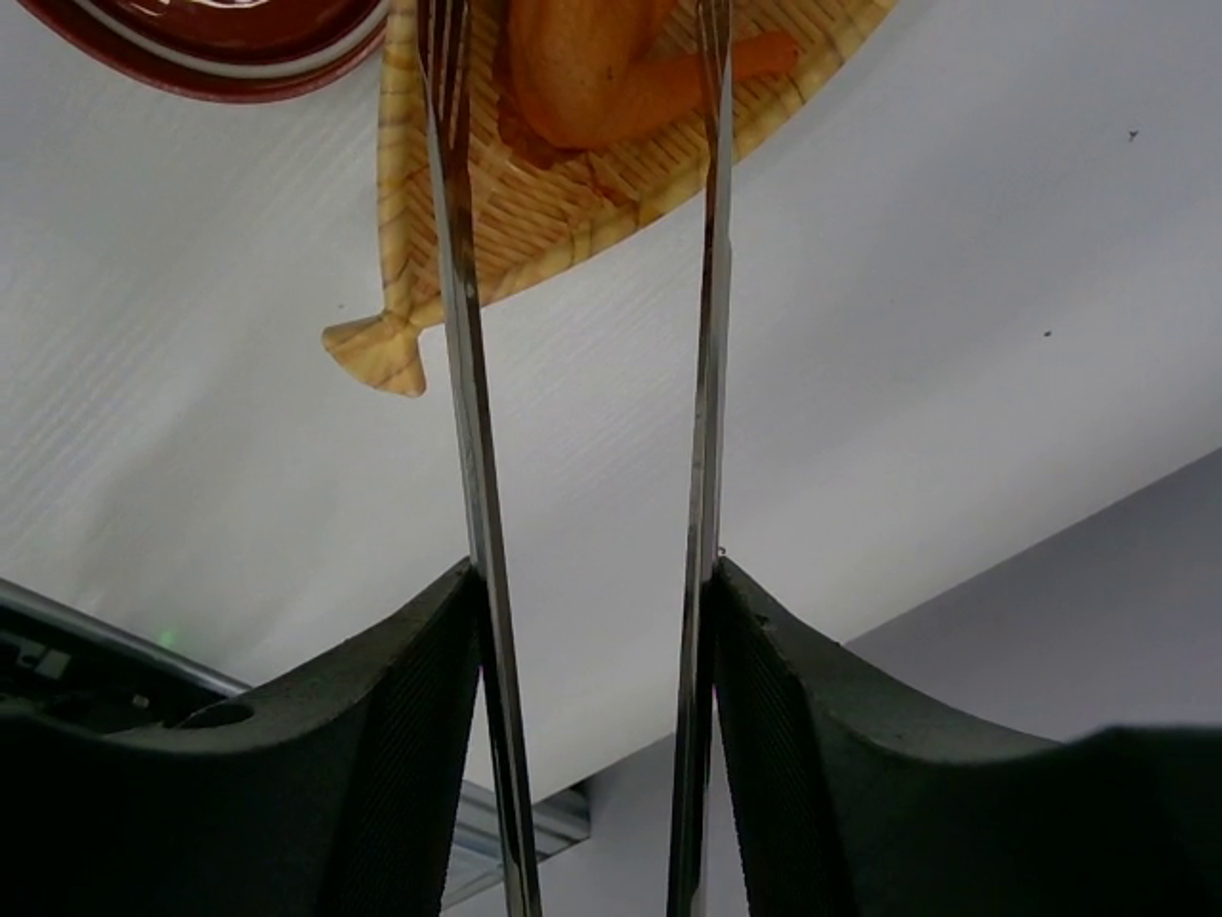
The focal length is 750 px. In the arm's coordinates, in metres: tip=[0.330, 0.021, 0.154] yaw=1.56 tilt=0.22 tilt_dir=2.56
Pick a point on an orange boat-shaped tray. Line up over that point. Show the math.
Orange boat-shaped tray: pixel (554, 230)
Where the gripper would land: (548, 267)
Gap right in the image ≈ 0.001 m
Gap up in the image ≈ 0.027 m
Image right, in the arm's axes = (cos(yaw), sin(yaw)) = (cos(1.56), sin(1.56)) = (0.011, 1.000)
Image up, in the arm's axes = (-sin(yaw), cos(yaw)) = (-1.000, 0.011)
Move = gap right * image right + gap up * image up = 0.001 * (0.011, 1.000) + 0.027 * (-1.000, 0.011) = (-0.027, 0.001) m
New position = tip + move = (0.330, 0.021) + (-0.027, 0.001) = (0.303, 0.022) m
Distance to move = sqrt((-0.027)^2 + 0.001^2) = 0.027 m
Lined up to begin with (within 0.02 m)? 0.027 >= 0.02, so no
